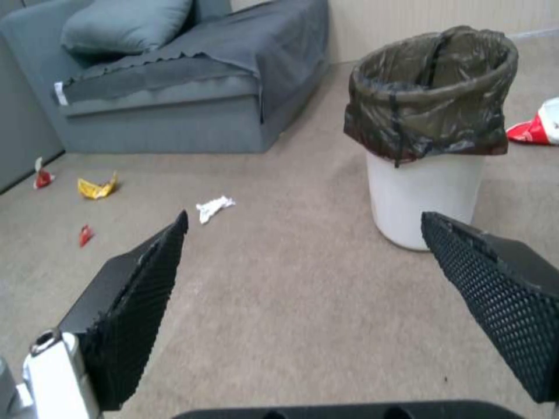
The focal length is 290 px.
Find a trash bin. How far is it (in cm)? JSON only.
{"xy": [428, 95], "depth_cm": 41.8}
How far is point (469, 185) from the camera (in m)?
0.505
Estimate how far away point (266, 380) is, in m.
0.472
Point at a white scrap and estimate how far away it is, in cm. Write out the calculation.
Position in the image: (208, 210)
Endpoints: (199, 214), (235, 203)
Size in the image = √((235 - 199)² + (214 - 203)²) = 38 px
True size ≈ 10.9 cm
Distance from the camera = focal length · true size / size in the image = 290 · 10.9 / 38 = 83.2 cm
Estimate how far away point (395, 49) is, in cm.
60.9
